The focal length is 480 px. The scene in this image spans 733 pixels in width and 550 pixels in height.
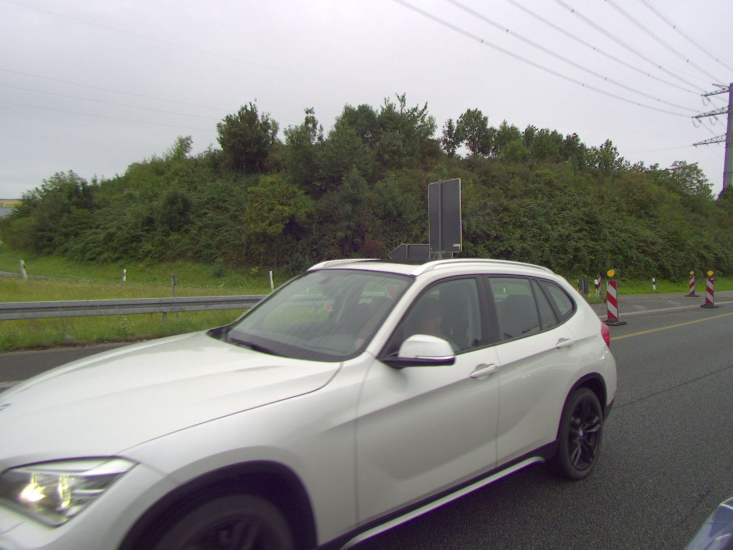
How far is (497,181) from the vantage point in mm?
44595

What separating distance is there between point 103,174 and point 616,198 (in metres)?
54.6

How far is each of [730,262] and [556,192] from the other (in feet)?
71.4

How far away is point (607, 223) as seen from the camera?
136 ft

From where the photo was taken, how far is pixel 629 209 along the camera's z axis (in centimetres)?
4952

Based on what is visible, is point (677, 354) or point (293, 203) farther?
point (293, 203)

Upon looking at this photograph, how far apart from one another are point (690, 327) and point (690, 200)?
69.7 meters

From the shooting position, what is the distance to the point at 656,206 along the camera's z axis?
52.9 meters

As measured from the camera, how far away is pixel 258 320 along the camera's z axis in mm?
3489

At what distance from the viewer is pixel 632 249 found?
134 ft

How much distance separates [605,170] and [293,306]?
72175 millimetres

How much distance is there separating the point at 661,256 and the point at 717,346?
3902cm

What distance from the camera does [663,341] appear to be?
10182mm

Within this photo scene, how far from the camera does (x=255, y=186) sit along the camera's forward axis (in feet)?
111

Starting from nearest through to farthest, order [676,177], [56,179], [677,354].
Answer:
[677,354] → [56,179] → [676,177]

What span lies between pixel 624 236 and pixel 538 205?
8323 millimetres

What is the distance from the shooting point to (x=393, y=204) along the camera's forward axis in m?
34.9

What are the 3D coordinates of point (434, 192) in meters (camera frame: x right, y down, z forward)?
(2.00, -2.38, 14.43)

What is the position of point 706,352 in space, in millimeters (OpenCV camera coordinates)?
(6021, 1321, 8792)

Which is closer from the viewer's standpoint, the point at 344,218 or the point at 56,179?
the point at 344,218

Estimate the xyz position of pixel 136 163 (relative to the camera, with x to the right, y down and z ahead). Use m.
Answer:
(-25.01, -11.59, 51.05)

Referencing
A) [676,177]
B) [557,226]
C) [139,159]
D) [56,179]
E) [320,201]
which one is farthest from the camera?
[676,177]

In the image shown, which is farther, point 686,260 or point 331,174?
point 686,260
